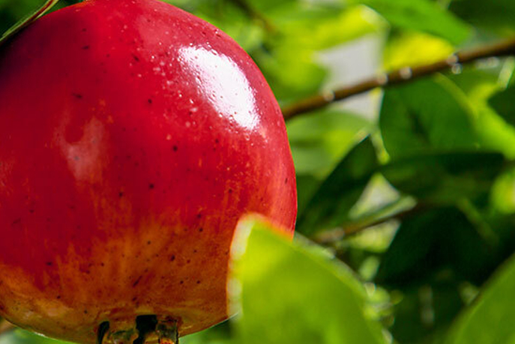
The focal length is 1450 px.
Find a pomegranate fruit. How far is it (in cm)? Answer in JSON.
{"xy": [113, 173], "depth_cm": 35.7}
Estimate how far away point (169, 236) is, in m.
0.363
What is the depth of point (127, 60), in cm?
37.1
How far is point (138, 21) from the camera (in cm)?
38.2
